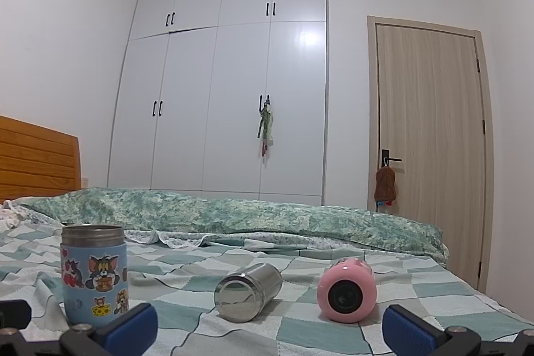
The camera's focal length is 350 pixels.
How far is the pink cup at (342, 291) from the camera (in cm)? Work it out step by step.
True size: about 7.9 cm
Endpoints: (317, 298), (375, 284)
Apparent size = sqrt((375 - 317)^2 + (298 - 284)^2) = 60 px
Distance from the camera = focal length * true size / apparent size = 350 * 7.9 / 60 = 46.1 cm
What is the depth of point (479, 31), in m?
2.065
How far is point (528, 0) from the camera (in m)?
1.346
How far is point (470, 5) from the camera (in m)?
2.076
